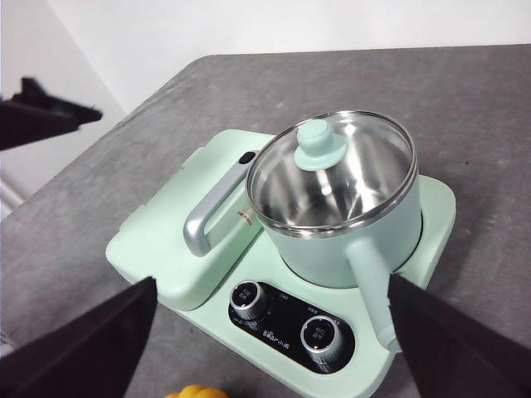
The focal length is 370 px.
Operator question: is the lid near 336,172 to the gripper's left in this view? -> no
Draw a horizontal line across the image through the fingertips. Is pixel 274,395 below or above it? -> Pixel 274,395 appears below the fingertips in the image.
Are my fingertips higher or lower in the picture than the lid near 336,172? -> The fingertips are lower in the picture.
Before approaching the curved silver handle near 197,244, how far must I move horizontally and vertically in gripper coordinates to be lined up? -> To line the gripper up with the curved silver handle near 197,244 in its own frame, it should move 8 cm left and 11 cm down.
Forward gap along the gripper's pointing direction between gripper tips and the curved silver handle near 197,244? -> Depth-wise, along the approach, the curved silver handle near 197,244 lies in front of the fingers by 24 cm.
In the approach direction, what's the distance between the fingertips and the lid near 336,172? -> In the pointing direction, the distance still to close between the jaws and the lid near 336,172 is 21 cm.
